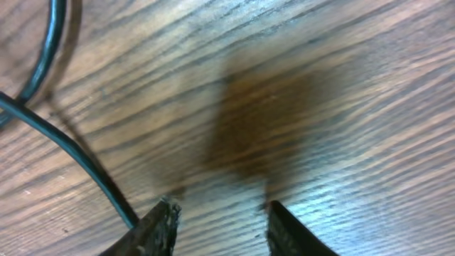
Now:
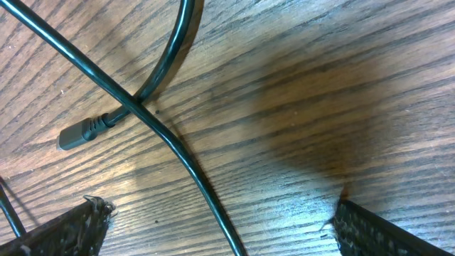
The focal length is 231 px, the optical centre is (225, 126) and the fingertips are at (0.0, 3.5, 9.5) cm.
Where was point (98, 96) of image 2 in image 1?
out of view
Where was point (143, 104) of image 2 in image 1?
[27, 105]
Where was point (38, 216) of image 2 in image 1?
out of view
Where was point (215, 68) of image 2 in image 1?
[103, 67]
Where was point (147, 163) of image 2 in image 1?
[48, 169]
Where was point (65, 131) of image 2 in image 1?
out of view
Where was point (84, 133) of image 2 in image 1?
out of view
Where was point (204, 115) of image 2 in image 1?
[98, 114]
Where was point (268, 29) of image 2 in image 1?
[145, 28]
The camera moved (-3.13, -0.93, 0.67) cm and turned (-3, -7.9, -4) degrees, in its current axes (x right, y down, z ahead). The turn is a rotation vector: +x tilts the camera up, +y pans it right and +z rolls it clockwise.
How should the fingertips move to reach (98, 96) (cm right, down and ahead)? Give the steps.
Match in image 1: out of view, so can't triangulate
Depth ≈ 11.1 cm
Right of the camera = (x − centre x) × depth / focal length = (98 − 225) × 11.1 / 231 = -6.1 cm
Down from the camera = (y − centre y) × depth / focal length = (96 − 126) × 11.1 / 231 = -1.4 cm
Offset = (right, down, depth) − fingertips = (-6.1, -1.4, 11.1) − (0.0, 3.5, 9.5) = (-6.1, -4.9, 1.6) cm
Would closing now pinch that exact spot? no
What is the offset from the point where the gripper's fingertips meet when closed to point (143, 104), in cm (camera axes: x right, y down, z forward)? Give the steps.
Match in image 1: (27, 105)
Lens distortion: small
With the camera's turn undone = (27, 105) rotated by (3, 7.9, 4) degrees = (78, 84)
Disparity in x = 78 − 143 = -65 px
Pixels from centre = 78 − 225 = -147 px
Depth = (focal length × move right − pixels from centre × move ahead) / disparity = (231 × (-3.13) − (-147) × 0.67) / (-65) = (-723.03 − (-98.49)) / (-65) = -624.54 / (-65) = 9.6 cm
Right of the camera = (x − centre x) × depth / focal length = (143 − 225) × 9.6 / 231 = -3.4 cm
Down from the camera = (y − centre y) × depth / focal length = (104 − 126) × 9.6 / 231 = -0.9 cm
Offset = (right, down, depth) − fingertips = (-3.4, -0.9, 9.6) − (0.0, 3.5, 9.5) = (-3.4, -4.4, 0.1) cm
Would closing now pinch that exact spot? no
